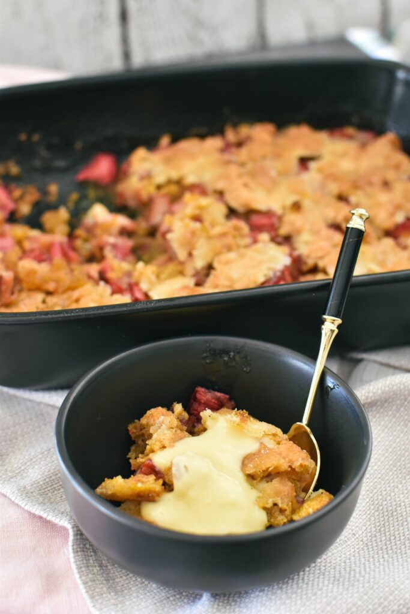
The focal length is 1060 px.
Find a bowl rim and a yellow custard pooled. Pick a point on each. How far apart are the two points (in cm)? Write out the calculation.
Bowl rim: pixel (189, 536), depth ≈ 41.7 cm
Yellow custard pooled: pixel (208, 482), depth ≈ 44.8 cm
Gap across the image ≈ 1.7 cm
Depth gap = 44.8 - 41.7 = 3.1 cm
Straight-line distance = √(gap across the image² + depth gap²) = √(1.7² + 3.1²) = 3.5 cm
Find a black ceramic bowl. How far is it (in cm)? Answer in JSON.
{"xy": [253, 393], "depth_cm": 52.3}
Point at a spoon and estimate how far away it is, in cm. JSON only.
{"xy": [329, 329], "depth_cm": 50.5}
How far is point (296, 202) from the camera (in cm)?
67.1
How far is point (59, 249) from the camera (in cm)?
63.9
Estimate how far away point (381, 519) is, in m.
0.508
